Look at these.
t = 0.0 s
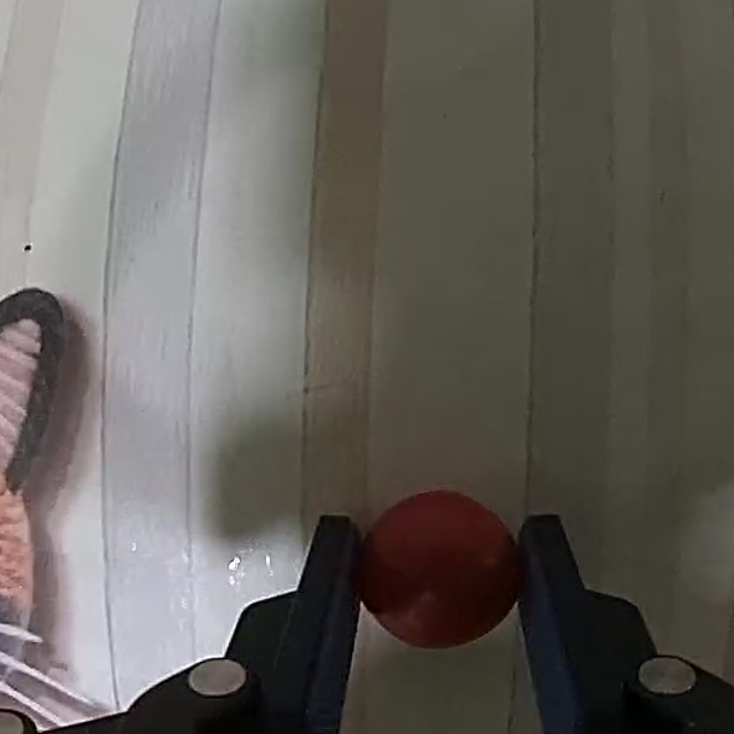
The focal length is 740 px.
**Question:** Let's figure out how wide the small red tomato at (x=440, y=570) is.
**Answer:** 0.026 meters

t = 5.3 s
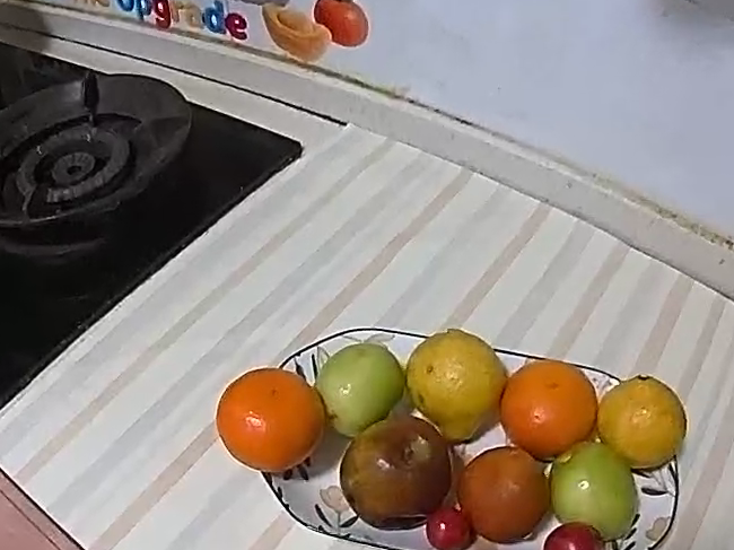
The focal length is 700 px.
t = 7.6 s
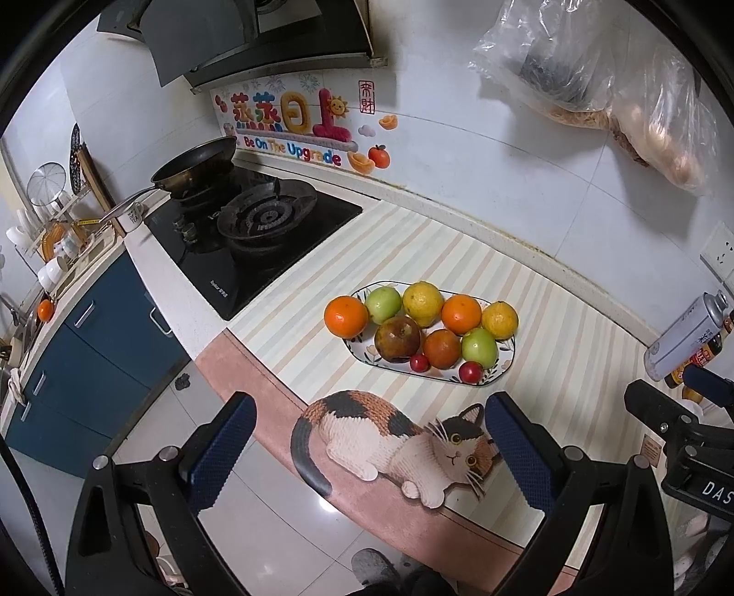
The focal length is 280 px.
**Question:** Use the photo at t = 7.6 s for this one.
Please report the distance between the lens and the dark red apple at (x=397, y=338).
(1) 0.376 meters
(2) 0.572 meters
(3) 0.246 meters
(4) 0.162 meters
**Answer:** 1

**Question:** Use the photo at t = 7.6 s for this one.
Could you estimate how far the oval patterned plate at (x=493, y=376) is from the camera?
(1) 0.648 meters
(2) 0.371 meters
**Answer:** 2

